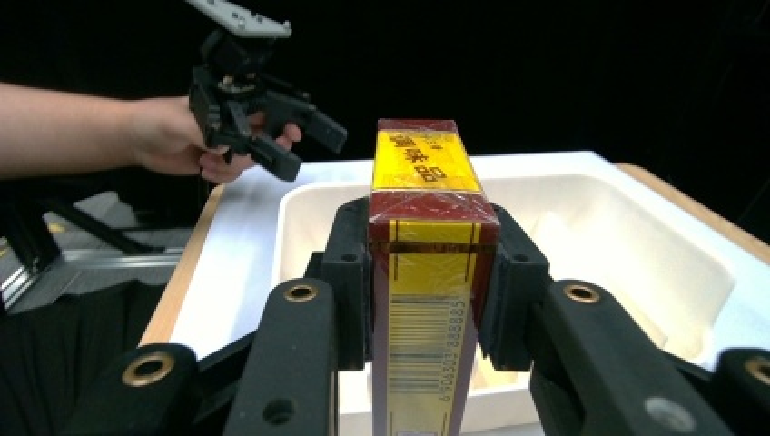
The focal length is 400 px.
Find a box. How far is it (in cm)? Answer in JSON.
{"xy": [427, 264], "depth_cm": 8.4}
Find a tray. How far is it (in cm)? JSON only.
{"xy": [656, 238], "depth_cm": 24.6}
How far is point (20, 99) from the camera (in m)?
0.346
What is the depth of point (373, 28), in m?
0.897
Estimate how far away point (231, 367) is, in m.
0.069
